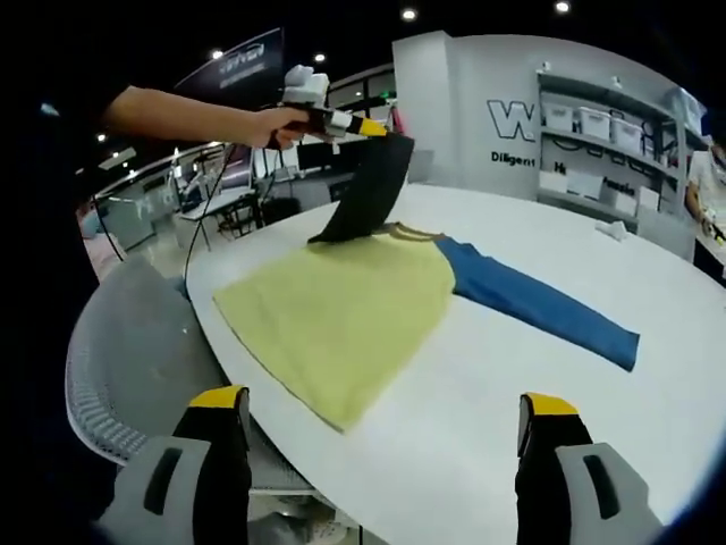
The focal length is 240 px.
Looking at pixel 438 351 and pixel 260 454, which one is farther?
pixel 438 351

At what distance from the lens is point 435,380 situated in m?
0.21

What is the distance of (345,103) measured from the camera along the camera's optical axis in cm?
344.6

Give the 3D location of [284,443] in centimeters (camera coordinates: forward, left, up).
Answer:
(16.2, 7.9, -13.7)

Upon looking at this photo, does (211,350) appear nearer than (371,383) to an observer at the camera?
No

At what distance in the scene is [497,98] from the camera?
1784 millimetres

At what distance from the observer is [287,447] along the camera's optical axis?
15.8 centimetres

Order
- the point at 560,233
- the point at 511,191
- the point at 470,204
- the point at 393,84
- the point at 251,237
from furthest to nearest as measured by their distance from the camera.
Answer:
the point at 393,84
the point at 511,191
the point at 470,204
the point at 251,237
the point at 560,233

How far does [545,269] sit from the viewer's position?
37.2cm

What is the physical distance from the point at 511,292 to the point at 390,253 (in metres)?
0.24

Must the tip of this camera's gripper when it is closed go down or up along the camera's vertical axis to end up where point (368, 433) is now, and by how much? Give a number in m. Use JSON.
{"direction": "down", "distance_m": 0.069}

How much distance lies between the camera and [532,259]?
40.9 centimetres

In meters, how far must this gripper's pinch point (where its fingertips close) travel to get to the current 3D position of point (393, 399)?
0.09

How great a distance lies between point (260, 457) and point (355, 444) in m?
0.08

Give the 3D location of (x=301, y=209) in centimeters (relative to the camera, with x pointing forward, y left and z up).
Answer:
(263.9, 88.3, 87.0)

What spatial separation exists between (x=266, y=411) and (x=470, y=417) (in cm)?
18.8

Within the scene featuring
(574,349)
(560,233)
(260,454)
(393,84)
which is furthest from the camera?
(393,84)

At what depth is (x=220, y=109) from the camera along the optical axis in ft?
0.79

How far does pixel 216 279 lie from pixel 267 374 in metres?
0.33

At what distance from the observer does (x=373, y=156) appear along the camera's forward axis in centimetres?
37.4

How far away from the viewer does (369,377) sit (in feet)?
0.73

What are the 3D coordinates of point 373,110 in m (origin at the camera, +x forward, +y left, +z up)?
(3.232, 0.041, 2.859)

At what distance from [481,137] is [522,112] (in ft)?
1.98

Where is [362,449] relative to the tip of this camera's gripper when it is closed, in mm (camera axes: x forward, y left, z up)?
(32, 22, -77)

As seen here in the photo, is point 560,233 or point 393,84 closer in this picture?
point 560,233

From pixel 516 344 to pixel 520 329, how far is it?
0.03 meters

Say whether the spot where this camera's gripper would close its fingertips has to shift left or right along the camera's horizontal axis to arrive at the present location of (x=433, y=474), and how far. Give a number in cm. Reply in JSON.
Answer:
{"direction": "right", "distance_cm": 3.2}
